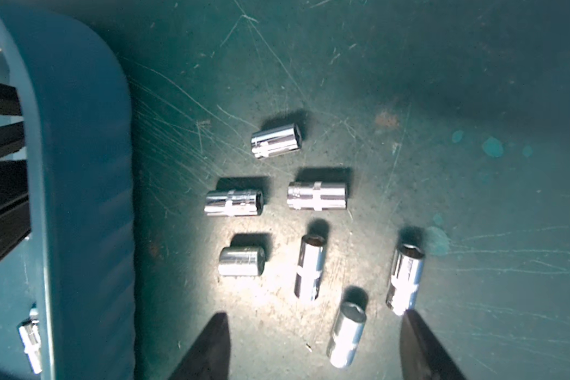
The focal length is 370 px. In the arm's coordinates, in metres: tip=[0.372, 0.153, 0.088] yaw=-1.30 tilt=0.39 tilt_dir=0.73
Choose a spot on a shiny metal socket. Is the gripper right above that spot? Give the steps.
Shiny metal socket: pixel (273, 141)
Spot straight below the gripper: (337, 235)
Offset right in the picture ≈ -0.028 m
Offset up in the picture ≈ 0.042 m
Picture right, in the arm's axes = (cos(yaw), sin(yaw)) = (cos(-1.30), sin(-1.30)) = (0.267, -0.964)
Picture up, in the arm's axes = (-sin(yaw), cos(yaw)) = (0.964, 0.267)
Move = offset right × picture right + offset up × picture up = -0.028 × (0.267, -0.964) + 0.042 × (0.964, 0.267) = (0.033, 0.038) m
Target = tip + move = (0.372, 0.153) + (0.033, 0.038) = (0.405, 0.191) m
Length of the move = √(0.033² + 0.038²) = 0.050 m
Lined up (within 0.02 m)? 0.050 ≥ 0.02, so no
